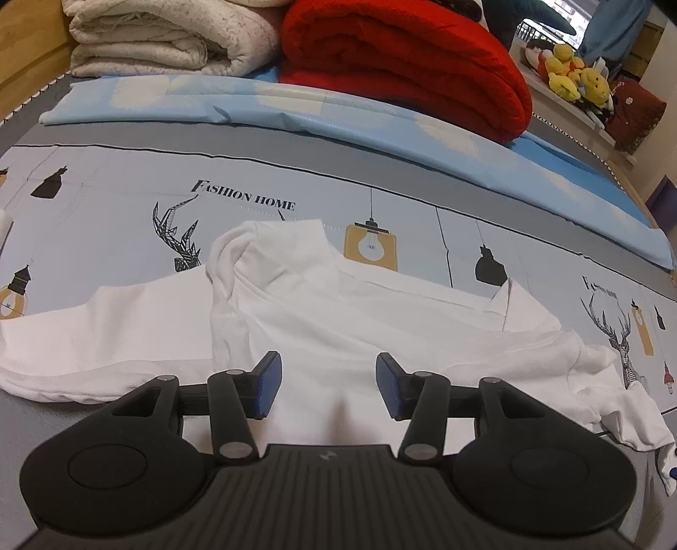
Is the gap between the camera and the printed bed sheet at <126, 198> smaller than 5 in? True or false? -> false
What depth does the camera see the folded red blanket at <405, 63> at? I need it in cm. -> 50 cm
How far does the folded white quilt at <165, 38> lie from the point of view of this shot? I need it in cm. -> 44 cm
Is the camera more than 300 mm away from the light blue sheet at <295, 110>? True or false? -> true
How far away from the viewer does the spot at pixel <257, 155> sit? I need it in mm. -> 404 mm
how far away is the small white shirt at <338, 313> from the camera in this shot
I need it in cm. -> 29 cm
